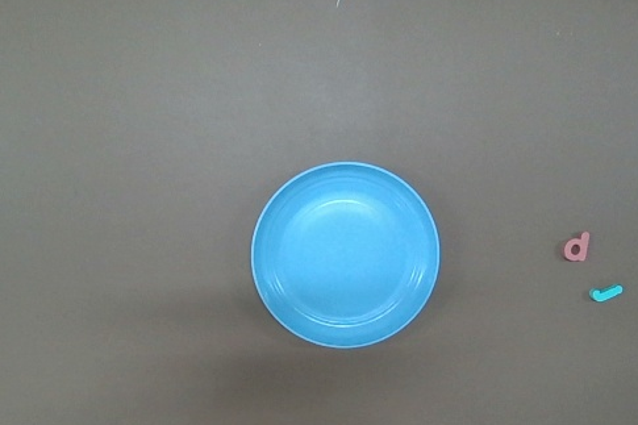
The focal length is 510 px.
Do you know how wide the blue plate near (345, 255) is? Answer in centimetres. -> 19.7 centimetres
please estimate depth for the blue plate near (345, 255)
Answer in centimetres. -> 55.3 centimetres
